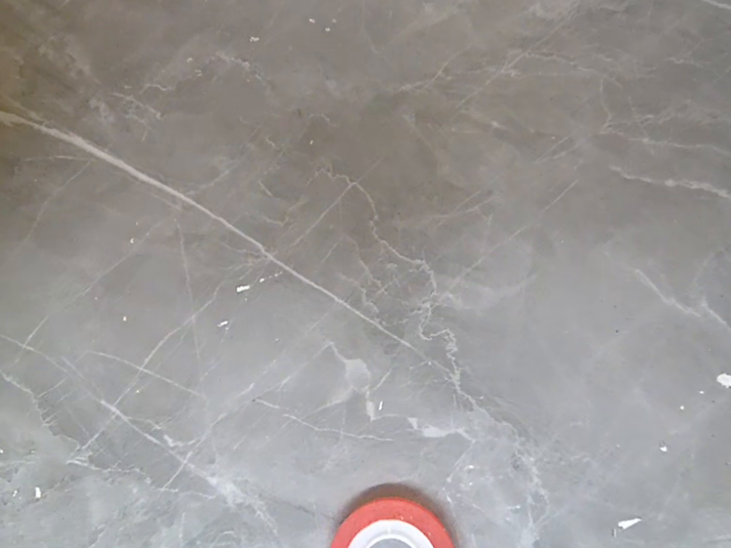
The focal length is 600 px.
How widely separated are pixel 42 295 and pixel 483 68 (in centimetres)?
22.9

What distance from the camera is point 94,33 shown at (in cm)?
30.5

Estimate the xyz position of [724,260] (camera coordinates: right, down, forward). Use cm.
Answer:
(14.9, -0.4, 25.5)

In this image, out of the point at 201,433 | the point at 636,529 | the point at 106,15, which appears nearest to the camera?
the point at 636,529

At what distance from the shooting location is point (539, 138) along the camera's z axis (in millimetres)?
272

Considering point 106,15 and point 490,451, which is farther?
point 106,15

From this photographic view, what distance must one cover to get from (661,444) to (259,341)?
0.173m

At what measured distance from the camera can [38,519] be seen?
265 mm

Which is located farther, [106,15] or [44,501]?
[106,15]

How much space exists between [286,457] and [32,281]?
0.482 feet

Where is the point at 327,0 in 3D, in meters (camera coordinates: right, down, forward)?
(-0.018, -0.121, 0.295)

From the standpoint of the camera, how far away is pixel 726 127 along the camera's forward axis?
0.264m

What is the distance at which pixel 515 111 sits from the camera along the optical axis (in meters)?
0.275

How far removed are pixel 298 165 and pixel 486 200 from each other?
8.7 cm

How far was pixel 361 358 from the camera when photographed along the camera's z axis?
263 mm

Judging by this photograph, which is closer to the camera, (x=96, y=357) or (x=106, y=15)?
(x=96, y=357)

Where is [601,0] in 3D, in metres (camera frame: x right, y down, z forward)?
(0.106, -0.114, 0.280)

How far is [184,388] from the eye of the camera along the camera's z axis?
269 mm

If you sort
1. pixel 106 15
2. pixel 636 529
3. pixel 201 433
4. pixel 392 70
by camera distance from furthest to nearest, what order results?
pixel 106 15, pixel 392 70, pixel 201 433, pixel 636 529

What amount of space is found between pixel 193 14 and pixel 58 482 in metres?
0.217

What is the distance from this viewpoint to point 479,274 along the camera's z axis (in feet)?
0.866

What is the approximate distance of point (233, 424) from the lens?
26.3cm

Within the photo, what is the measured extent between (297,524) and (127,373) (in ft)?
0.329
